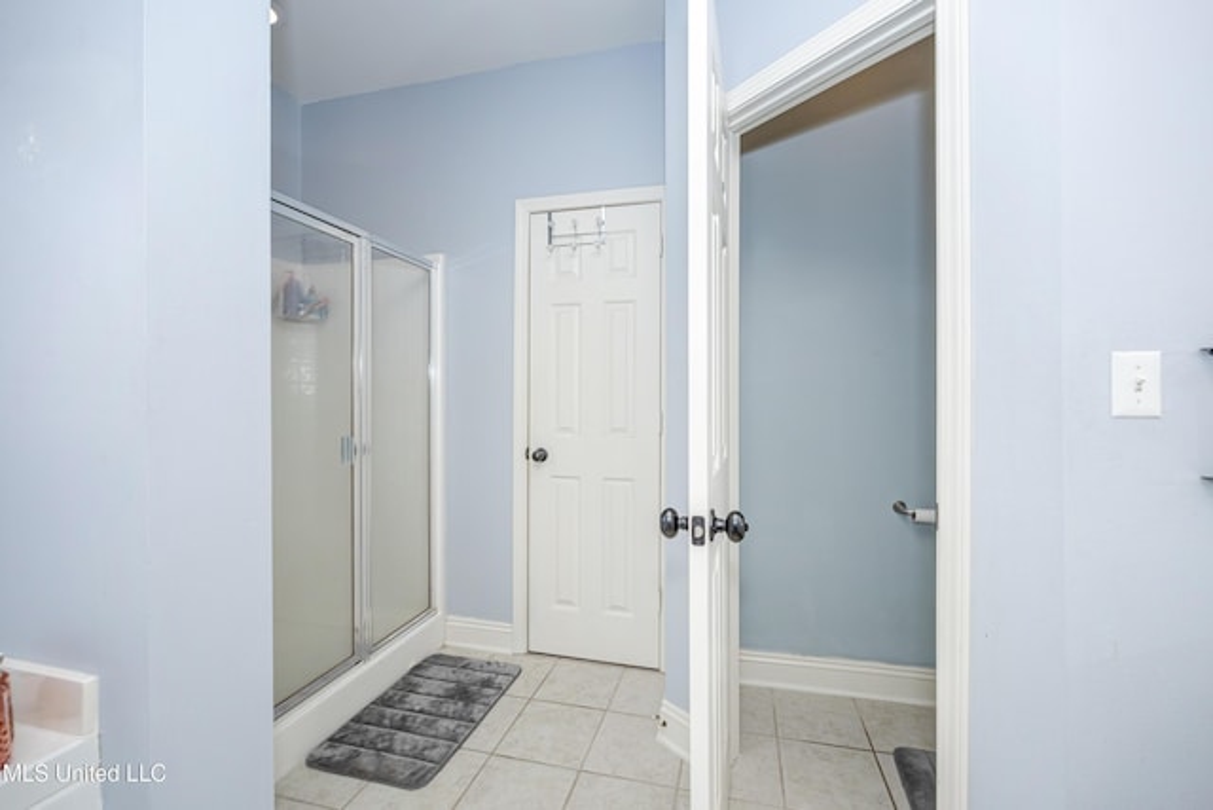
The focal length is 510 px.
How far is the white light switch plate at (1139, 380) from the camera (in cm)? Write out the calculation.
Opposite edges: (1136, 350), (1136, 418)
Actual size ≈ 11.4 cm
Size in pixels = 418 − 350 = 68 px
Depth = focal length × actual size / size in pixels = 510 × 11.4 / 68 = 85.5 cm
